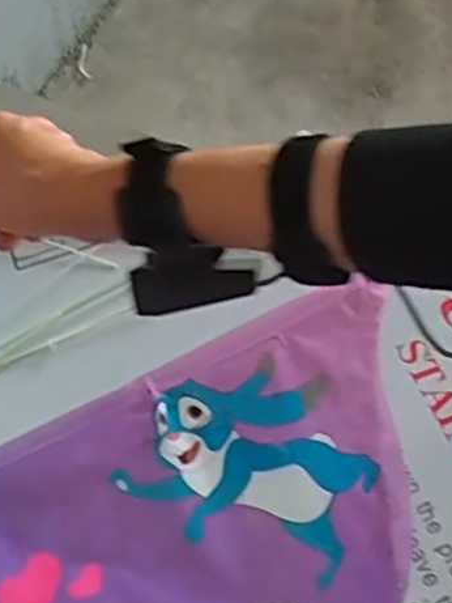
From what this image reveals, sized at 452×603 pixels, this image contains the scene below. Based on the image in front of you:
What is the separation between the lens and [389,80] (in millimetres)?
1397

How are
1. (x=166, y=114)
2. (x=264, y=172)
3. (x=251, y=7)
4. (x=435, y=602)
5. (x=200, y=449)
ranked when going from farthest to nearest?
(x=251, y=7) → (x=166, y=114) → (x=200, y=449) → (x=435, y=602) → (x=264, y=172)

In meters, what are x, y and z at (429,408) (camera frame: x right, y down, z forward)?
(0.143, 0.075, 0.559)

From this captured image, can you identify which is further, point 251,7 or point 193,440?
point 251,7

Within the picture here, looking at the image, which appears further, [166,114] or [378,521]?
[166,114]

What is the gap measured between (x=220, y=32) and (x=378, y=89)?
0.303 meters

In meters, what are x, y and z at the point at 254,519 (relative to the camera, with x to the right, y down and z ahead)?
(0.018, 0.141, 0.518)

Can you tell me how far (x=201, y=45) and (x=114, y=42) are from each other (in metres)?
0.155

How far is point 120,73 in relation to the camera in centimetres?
136.7

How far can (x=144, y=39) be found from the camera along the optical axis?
55.94 inches

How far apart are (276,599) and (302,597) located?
1.6 centimetres

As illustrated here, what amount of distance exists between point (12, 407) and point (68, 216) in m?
0.207

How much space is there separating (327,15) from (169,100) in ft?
1.128

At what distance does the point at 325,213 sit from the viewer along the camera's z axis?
34.7cm

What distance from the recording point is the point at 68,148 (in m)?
0.427

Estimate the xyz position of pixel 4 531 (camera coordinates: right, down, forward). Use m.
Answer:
(-0.141, 0.147, 0.513)

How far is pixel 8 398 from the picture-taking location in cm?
56.6

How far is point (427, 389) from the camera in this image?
1.858ft

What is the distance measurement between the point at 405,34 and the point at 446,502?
1.117m

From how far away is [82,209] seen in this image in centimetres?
40.6

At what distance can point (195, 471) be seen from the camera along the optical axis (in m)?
0.535

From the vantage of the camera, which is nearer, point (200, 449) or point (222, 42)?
point (200, 449)

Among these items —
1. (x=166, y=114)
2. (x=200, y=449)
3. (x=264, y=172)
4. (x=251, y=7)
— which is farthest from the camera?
(x=251, y=7)
